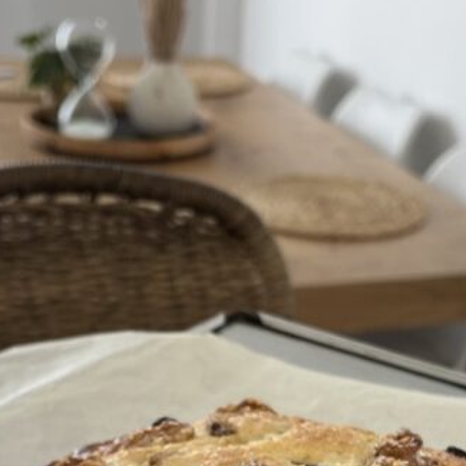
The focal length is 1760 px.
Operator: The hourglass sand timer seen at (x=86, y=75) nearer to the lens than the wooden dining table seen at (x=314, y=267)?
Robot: no
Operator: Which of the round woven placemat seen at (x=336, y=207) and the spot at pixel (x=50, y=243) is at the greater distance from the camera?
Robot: It's the round woven placemat seen at (x=336, y=207).
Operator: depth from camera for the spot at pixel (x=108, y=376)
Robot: The spot at pixel (x=108, y=376) sits about 217.2 cm away.
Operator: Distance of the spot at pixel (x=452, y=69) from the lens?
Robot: The camera is 394.6 cm from the spot at pixel (x=452, y=69).
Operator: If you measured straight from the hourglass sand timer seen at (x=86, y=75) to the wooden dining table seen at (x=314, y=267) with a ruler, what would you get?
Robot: Looks like 102.0 cm.
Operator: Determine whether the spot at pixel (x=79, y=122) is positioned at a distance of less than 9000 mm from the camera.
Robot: yes
